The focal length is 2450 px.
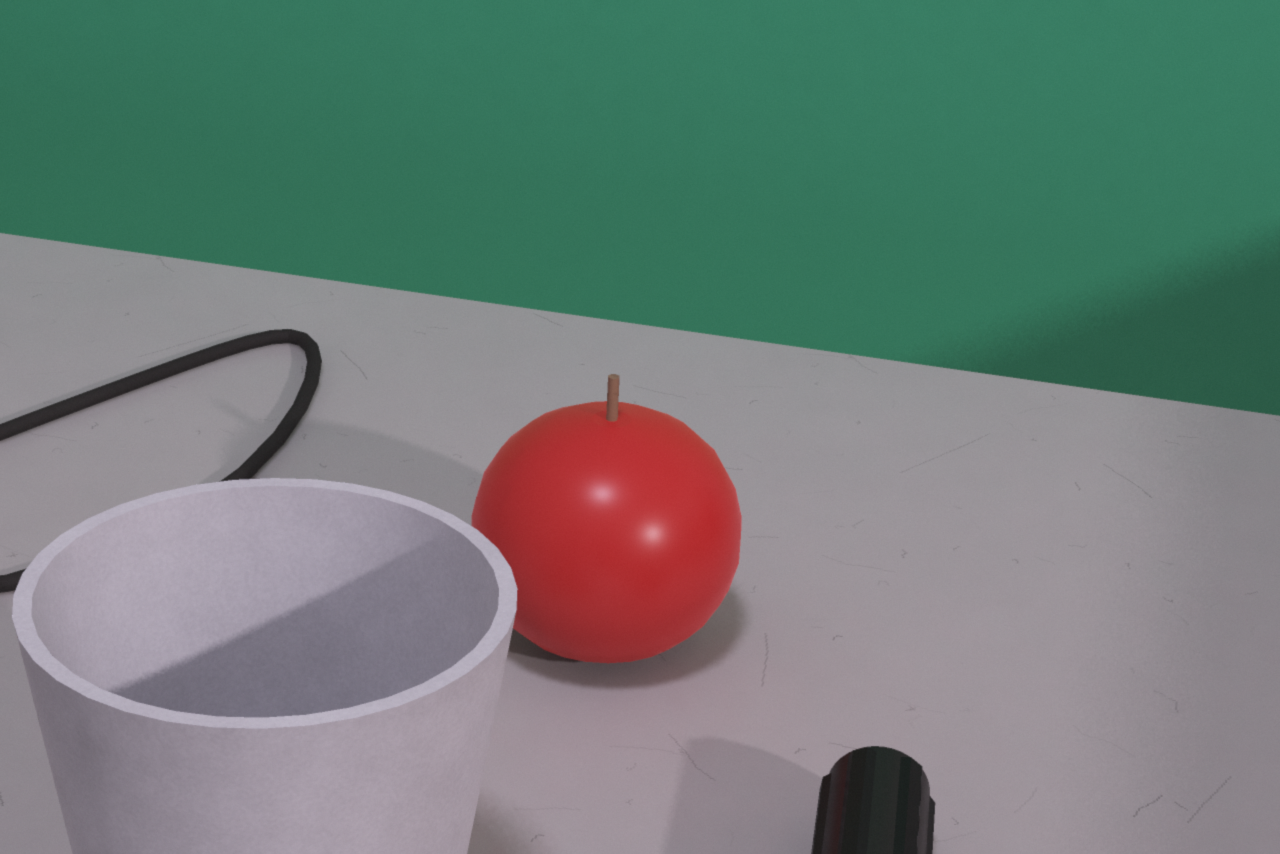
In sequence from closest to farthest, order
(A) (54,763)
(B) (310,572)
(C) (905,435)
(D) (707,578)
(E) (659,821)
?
(A) (54,763) → (B) (310,572) → (E) (659,821) → (D) (707,578) → (C) (905,435)

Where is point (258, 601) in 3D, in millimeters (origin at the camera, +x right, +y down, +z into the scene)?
(-69, 31, 442)

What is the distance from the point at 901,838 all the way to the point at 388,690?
0.324ft

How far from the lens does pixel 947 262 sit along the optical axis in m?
0.79

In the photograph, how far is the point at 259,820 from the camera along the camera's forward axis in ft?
1.24

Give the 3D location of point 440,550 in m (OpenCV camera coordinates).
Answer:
(-0.035, 0.022, 0.428)

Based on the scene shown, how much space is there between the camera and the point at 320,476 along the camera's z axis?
2.032 feet

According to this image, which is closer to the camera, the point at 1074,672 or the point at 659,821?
the point at 659,821

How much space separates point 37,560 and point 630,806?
0.467 feet

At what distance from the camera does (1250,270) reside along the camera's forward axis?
771 millimetres

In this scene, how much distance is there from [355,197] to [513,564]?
34.1 centimetres

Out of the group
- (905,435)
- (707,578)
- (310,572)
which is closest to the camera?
(310,572)

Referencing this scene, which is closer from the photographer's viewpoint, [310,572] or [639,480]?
[310,572]

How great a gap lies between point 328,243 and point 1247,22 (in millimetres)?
315

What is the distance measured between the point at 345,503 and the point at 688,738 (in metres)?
0.12

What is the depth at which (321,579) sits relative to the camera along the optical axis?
441mm

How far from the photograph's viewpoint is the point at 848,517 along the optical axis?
0.61m

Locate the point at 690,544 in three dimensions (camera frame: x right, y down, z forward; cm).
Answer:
(1.1, 2.5, 51.9)

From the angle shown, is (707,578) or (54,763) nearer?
(54,763)

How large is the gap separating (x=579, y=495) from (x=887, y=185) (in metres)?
0.30

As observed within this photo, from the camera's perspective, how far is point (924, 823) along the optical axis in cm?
46.9

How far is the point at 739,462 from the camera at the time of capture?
63.8 cm

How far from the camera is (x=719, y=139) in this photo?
2.610 feet
